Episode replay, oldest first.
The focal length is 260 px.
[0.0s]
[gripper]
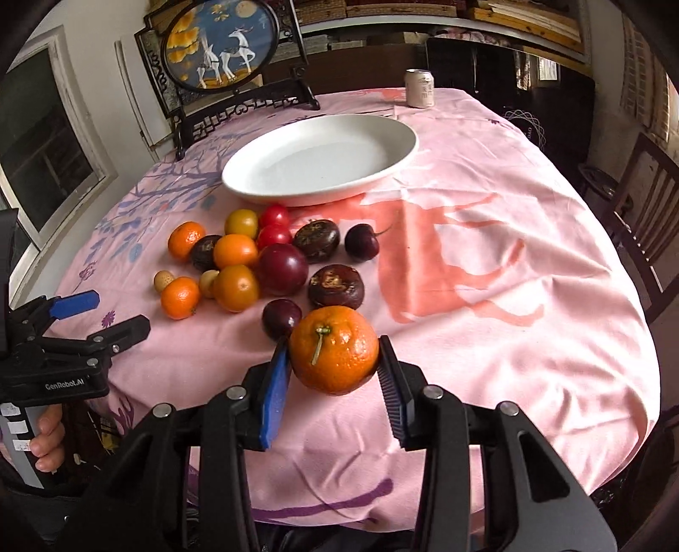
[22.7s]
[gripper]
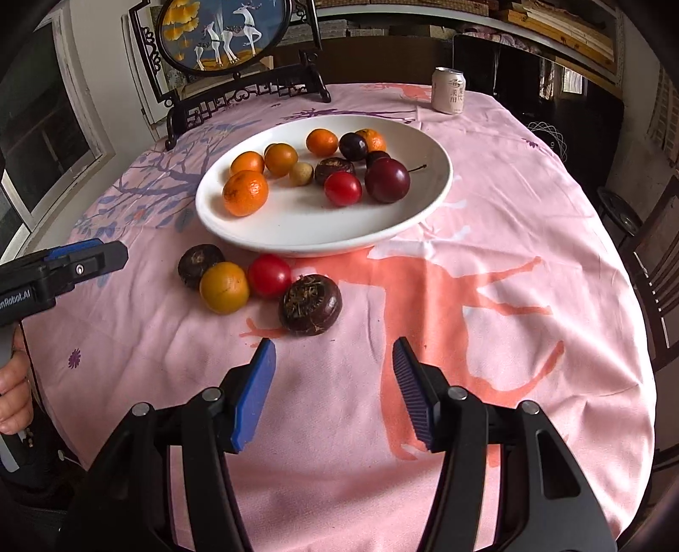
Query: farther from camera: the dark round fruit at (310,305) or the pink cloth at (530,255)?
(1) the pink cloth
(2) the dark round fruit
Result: (1) the pink cloth
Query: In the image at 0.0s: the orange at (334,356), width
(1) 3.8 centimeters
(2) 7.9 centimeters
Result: (1) 3.8 centimeters
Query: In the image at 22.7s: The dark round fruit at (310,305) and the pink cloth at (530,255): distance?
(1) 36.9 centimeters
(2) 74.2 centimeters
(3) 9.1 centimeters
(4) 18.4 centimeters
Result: (4) 18.4 centimeters
